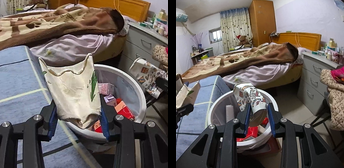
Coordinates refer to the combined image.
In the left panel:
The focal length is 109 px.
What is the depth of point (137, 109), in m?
0.24
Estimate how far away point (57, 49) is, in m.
0.62
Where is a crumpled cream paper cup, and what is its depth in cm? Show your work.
Position in the image: (75, 86)
Edges: (51, 95), (98, 85)
Size in the image = √((98 − 51)² + (95 − 85)²) = 48 px
Real size ≈ 4.7 cm
Distance = focal length × real size ÷ size in the image = 109 × 4.7 ÷ 48 = 10.7 cm
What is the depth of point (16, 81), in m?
0.27
